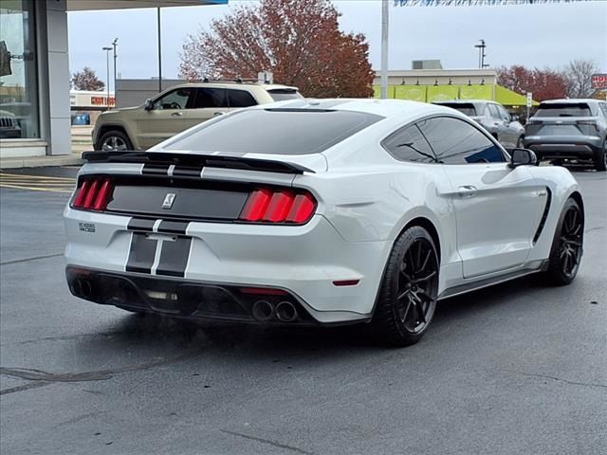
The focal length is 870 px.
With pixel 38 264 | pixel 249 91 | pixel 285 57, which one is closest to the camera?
pixel 38 264

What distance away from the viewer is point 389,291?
510 cm

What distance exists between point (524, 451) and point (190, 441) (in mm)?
1473

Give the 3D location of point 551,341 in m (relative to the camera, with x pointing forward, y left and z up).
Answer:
(5.53, -1.58, -0.73)

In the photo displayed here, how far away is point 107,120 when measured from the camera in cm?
1923

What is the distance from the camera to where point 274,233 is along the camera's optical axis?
4691mm

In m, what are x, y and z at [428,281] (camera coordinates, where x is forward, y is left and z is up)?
(5.48, -0.79, -0.34)

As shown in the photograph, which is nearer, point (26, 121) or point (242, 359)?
point (242, 359)

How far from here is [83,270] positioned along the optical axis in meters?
5.25

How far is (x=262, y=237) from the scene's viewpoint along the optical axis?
4.70 meters

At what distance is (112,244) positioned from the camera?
5.15 meters

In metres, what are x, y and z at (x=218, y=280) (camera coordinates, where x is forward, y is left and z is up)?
(4.76, 0.47, -0.29)

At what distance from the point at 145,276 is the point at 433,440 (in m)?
1.96

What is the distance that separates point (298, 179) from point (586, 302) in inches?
119

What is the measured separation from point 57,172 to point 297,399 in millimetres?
16314

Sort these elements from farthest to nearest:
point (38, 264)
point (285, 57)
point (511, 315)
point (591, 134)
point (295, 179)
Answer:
point (285, 57) → point (591, 134) → point (38, 264) → point (511, 315) → point (295, 179)

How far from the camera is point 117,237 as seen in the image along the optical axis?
16.9 ft

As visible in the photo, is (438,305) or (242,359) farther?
(438,305)

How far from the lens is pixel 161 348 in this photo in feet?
17.7

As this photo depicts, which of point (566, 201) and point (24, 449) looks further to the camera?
point (566, 201)

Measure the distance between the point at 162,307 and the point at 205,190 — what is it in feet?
2.38

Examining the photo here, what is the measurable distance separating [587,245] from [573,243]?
2417 millimetres

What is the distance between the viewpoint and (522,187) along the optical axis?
6602 mm
